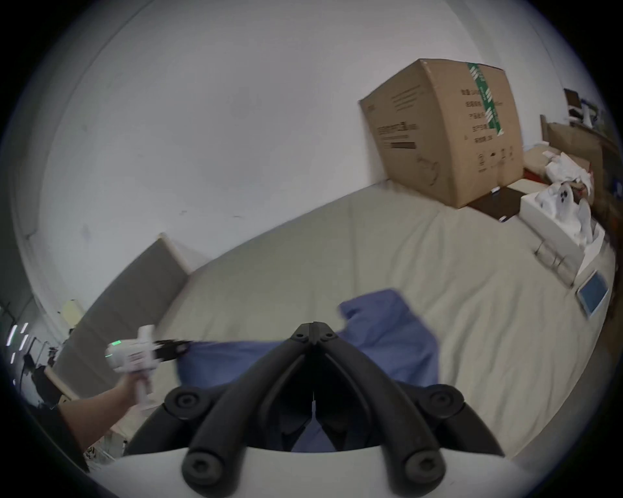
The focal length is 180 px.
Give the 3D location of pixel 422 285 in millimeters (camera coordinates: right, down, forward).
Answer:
(242, 79, 351)

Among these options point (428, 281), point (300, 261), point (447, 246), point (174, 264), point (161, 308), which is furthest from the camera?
point (174, 264)

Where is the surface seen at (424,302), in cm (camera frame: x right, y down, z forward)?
(22.7, 10.6, 31.7)

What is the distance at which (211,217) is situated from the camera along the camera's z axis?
1.041 meters

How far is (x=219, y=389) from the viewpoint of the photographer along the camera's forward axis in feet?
0.168

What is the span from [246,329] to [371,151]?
1077 mm

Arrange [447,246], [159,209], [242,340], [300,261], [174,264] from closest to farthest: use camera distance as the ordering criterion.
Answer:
1. [447,246]
2. [242,340]
3. [300,261]
4. [159,209]
5. [174,264]

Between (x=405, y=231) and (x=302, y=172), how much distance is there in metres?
0.678

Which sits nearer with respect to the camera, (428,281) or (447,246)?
(428,281)

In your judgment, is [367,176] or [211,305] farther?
[367,176]

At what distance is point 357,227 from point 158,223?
1307 millimetres

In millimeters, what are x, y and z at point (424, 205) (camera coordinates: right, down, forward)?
(437, -168, 611)

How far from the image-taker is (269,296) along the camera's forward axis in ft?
1.881

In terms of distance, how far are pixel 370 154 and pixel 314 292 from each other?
886 mm

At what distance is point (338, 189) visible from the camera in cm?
104.3

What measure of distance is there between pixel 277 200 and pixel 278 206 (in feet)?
0.118

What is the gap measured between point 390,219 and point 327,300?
40.0cm

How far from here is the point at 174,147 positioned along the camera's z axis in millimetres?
812

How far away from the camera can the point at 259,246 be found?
41.54 inches

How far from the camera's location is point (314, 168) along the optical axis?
978 mm

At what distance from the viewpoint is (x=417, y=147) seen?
1.756 ft

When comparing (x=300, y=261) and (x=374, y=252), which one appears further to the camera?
(x=300, y=261)

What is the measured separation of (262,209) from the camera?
1.054m
